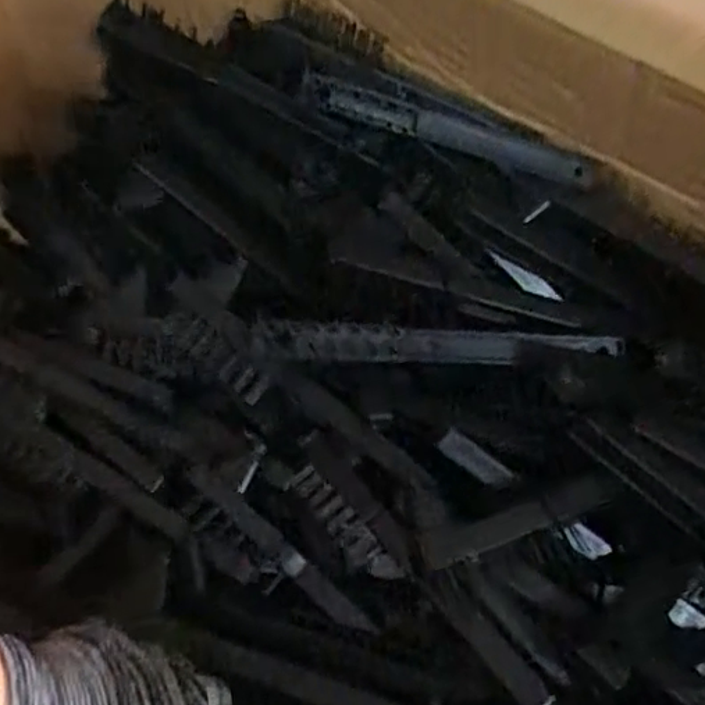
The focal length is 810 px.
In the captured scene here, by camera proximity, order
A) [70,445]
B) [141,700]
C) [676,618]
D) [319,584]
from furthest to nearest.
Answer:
[70,445]
[319,584]
[676,618]
[141,700]

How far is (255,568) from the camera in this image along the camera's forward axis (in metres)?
0.43

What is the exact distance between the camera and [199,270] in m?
0.44

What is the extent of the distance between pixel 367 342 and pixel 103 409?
0.549 feet

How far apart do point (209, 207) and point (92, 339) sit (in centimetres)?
10.0

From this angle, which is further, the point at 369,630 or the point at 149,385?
the point at 149,385

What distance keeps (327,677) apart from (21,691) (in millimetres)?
167

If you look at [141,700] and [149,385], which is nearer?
[141,700]

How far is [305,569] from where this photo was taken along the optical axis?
0.42 metres

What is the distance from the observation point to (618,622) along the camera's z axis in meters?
0.37

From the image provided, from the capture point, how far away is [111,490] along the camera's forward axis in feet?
1.49

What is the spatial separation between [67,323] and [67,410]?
5.1cm

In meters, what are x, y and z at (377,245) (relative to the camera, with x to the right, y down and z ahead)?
(0.013, -0.056, 0.418)

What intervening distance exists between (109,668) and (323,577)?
0.13 metres

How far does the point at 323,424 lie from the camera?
0.41m

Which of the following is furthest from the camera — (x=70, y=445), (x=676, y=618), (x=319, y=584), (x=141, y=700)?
(x=70, y=445)

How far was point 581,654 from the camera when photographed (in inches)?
14.48

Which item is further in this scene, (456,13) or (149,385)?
(149,385)

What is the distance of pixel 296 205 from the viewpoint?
0.44m

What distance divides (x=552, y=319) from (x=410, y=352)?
0.235 feet

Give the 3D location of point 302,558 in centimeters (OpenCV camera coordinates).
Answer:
(-2.6, 10.6, 41.8)

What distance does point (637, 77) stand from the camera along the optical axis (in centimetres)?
34.9

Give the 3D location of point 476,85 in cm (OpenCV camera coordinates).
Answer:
(6.8, -14.6, 43.8)
